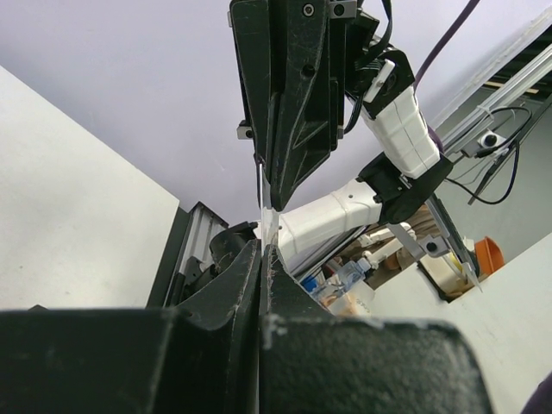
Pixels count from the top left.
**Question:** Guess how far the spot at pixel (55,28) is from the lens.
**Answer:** 604 millimetres

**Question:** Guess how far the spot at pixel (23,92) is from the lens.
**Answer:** 582 millimetres

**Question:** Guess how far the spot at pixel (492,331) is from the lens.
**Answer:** 2161 millimetres

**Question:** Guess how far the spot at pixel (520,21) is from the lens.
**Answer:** 736 millimetres

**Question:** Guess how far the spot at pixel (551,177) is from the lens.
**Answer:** 2697 millimetres

